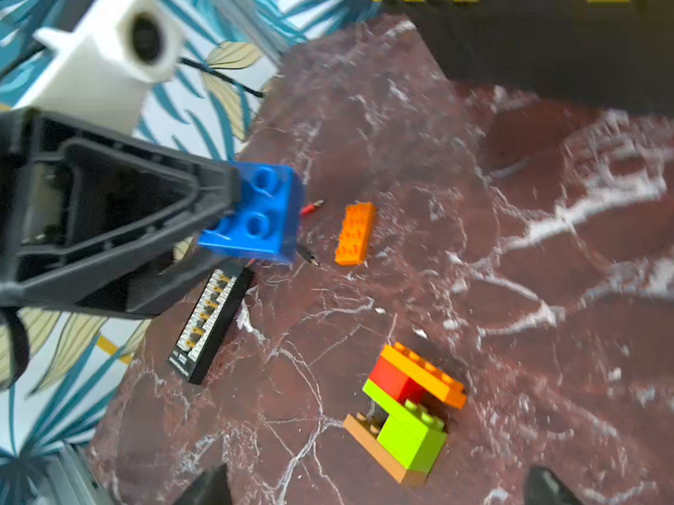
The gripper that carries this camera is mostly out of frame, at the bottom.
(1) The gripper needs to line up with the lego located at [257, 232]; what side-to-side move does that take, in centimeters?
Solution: left by 4.3 cm
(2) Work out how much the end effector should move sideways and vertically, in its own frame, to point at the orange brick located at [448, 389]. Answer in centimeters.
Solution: right by 5.0 cm, down by 11.0 cm
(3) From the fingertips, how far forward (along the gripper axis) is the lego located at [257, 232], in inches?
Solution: roughly 2.8 in
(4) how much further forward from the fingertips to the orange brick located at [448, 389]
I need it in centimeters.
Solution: roughly 14.7 cm
